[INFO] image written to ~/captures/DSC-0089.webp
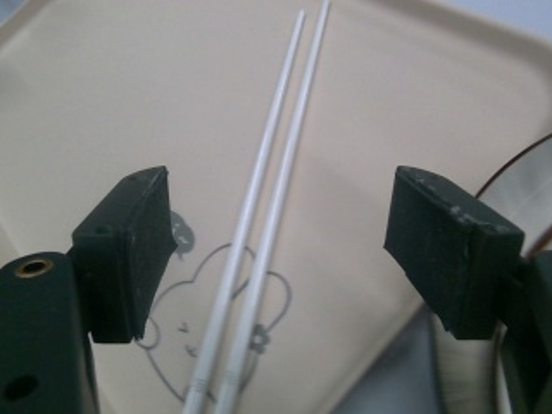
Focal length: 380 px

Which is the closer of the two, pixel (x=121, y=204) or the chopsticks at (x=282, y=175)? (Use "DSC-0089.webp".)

pixel (x=121, y=204)

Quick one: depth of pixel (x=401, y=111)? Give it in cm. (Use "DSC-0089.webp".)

18.7 centimetres

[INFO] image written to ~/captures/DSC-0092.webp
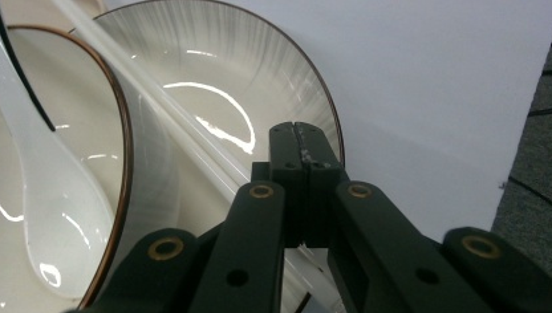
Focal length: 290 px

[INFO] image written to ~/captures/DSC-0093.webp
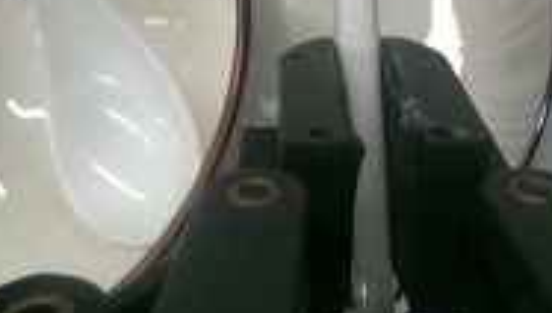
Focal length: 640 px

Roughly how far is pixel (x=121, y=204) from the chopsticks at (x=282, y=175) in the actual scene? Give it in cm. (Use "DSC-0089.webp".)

11.4 centimetres

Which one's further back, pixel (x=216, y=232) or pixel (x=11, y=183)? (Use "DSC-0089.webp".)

pixel (x=11, y=183)

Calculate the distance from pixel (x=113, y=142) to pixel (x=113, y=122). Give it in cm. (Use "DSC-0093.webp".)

0.5 centimetres

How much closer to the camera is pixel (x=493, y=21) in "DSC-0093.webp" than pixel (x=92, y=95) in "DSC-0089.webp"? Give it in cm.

10.5 centimetres

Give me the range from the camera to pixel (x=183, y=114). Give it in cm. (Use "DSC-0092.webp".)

14.9 centimetres

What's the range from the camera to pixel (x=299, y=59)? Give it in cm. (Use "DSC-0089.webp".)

21.8 centimetres

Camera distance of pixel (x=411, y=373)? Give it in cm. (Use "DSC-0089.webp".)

14.5 centimetres

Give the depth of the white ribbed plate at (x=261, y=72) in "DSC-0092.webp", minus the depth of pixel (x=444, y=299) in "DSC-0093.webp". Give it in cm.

5.8 centimetres

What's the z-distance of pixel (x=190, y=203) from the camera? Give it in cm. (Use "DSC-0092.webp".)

13.6 centimetres

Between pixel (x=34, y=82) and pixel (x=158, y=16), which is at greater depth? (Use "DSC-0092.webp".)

pixel (x=158, y=16)

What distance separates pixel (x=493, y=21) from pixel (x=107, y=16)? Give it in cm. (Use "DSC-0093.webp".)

9.4 centimetres

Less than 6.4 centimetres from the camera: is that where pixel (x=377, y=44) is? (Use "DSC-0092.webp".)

nope

